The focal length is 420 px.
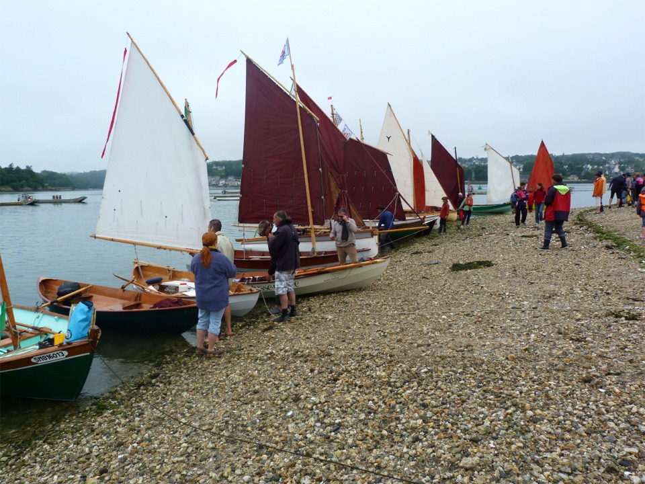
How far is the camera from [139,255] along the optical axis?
1034 inches

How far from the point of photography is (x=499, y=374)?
561 centimetres

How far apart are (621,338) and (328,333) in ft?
15.9

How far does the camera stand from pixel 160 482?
447cm

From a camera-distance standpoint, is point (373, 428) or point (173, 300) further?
point (173, 300)

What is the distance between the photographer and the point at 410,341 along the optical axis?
24.0 ft

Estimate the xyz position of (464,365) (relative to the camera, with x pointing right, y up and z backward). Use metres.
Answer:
(2.04, -1.77, -6.02)

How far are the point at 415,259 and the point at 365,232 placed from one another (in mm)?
2310

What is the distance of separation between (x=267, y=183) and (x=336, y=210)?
2903 mm

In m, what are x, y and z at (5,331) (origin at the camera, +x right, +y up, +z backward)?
(-5.82, -1.64, -7.71)

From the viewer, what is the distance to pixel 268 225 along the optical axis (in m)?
10.7

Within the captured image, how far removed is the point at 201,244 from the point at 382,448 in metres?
8.61

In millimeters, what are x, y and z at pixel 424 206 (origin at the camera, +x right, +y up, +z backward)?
(6626, 2324, -27141)

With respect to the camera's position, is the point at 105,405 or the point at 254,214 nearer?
the point at 105,405

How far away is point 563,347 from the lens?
20.5 feet

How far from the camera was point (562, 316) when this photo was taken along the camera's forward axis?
24.9 ft

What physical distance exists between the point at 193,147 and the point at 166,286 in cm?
383

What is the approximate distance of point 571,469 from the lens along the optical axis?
148 inches

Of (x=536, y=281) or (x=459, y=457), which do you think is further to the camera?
(x=536, y=281)

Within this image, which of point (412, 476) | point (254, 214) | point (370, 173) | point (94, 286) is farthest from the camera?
point (370, 173)

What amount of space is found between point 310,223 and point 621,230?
39.1 feet

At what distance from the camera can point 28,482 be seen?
16.0ft

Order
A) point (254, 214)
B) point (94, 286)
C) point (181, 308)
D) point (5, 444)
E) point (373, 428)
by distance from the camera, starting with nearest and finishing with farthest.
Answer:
point (373, 428)
point (5, 444)
point (181, 308)
point (94, 286)
point (254, 214)
